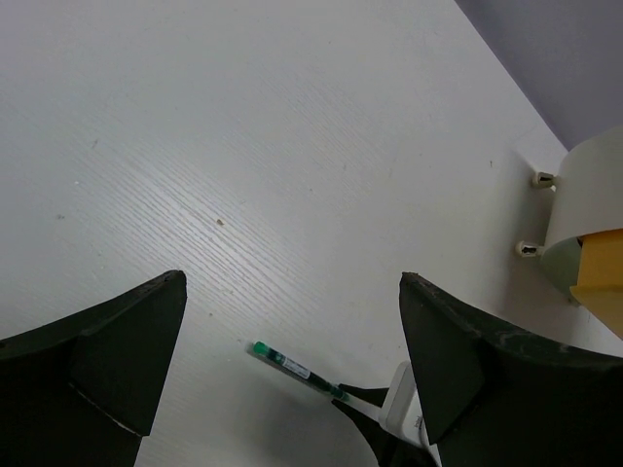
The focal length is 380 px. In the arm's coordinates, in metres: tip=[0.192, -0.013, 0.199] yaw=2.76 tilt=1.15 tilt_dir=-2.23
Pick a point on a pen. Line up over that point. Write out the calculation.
Pen: pixel (293, 366)
Where the gripper would land: (176, 295)
Error right in the image ≈ 0.102 m
Error up in the image ≈ -0.061 m
Image right, in the arm's axes = (cos(yaw), sin(yaw)) = (cos(2.76), sin(2.76)) = (-0.928, 0.372)
Image up, in the arm's axes = (-sin(yaw), cos(yaw)) = (-0.372, -0.928)
Move = error right · image right + error up · image up = 0.102 · (-0.928, 0.372) + (-0.061) · (-0.372, -0.928) = (-0.072, 0.095) m
Target = tip + move = (0.192, -0.013) + (-0.072, 0.095) = (0.120, 0.082) m
Distance to move = √((-0.072)² + 0.095²) = 0.119 m
Lined up to begin with (within 0.02 m)? 0.119 ≥ 0.02, so no
